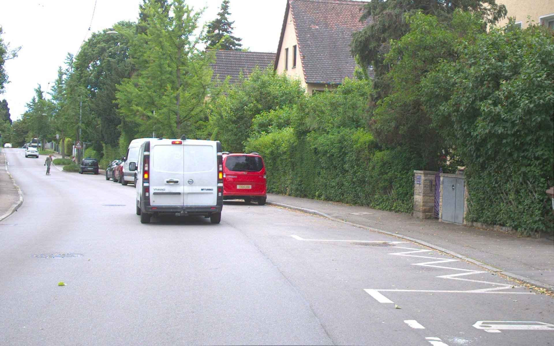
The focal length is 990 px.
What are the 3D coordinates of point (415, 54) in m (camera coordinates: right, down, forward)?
(3.24, -2.62, 22.79)

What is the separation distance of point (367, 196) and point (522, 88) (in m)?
11.1

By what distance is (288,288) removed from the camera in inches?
481

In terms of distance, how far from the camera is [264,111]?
48.4m

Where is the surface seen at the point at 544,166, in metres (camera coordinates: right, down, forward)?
(5.16, -0.06, 18.93)

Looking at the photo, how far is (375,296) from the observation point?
37.8ft

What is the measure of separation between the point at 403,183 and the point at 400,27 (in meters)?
4.13

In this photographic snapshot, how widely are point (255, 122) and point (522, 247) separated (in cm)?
3111

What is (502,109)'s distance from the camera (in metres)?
19.5

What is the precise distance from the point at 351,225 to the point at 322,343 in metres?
15.3

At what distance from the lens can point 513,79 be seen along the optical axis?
20.2m

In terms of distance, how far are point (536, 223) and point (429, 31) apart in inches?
220

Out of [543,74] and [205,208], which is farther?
[205,208]

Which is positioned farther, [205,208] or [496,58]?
[205,208]

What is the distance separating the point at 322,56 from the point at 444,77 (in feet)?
119

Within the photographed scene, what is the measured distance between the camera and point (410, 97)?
23.3 metres

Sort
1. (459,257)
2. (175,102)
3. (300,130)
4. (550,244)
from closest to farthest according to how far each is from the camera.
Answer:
(459,257) < (550,244) < (300,130) < (175,102)

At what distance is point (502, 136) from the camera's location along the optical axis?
19957 mm

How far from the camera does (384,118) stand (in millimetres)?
26774

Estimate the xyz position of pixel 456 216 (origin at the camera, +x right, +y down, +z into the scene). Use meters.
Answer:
(4.31, 1.10, 23.47)

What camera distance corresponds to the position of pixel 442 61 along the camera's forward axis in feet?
75.7

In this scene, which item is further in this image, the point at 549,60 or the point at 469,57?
the point at 469,57

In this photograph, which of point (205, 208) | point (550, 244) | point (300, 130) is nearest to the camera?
point (550, 244)
